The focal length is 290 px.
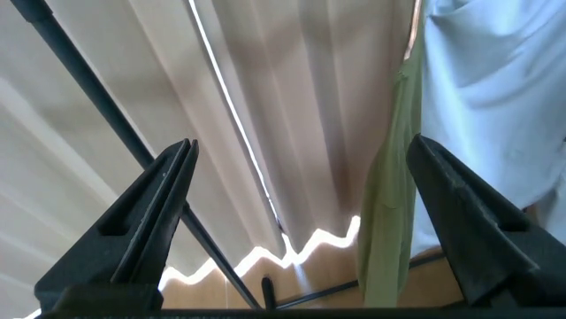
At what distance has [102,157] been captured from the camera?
667mm

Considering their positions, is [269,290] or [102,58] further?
[269,290]

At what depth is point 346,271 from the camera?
1065mm

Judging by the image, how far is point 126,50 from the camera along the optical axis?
50.3 centimetres

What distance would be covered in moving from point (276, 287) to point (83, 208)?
0.70 meters

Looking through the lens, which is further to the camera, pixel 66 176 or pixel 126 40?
pixel 66 176

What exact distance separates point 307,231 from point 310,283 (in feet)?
0.62

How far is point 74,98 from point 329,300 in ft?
3.16

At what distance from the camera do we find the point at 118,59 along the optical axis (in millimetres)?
512

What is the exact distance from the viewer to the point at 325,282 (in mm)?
1054

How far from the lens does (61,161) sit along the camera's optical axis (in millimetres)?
667

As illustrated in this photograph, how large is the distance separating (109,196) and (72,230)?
0.21 metres

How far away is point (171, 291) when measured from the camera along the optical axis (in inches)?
45.86

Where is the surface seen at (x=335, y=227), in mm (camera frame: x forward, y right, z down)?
(1119, 223, 263)

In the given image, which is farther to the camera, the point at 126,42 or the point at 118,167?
the point at 118,167

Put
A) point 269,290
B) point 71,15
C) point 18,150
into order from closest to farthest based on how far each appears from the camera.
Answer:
point 71,15, point 18,150, point 269,290

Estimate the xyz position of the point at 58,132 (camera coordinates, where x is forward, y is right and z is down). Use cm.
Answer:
(60.2, -46.7, -5.8)

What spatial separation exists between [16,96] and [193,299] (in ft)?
3.00

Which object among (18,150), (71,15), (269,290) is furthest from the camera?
(269,290)

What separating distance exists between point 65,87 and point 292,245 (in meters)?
0.88

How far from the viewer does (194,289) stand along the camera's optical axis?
1155mm

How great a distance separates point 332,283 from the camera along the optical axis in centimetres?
104.3

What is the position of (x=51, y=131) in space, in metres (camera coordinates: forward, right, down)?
(0.600, -0.481, -0.060)
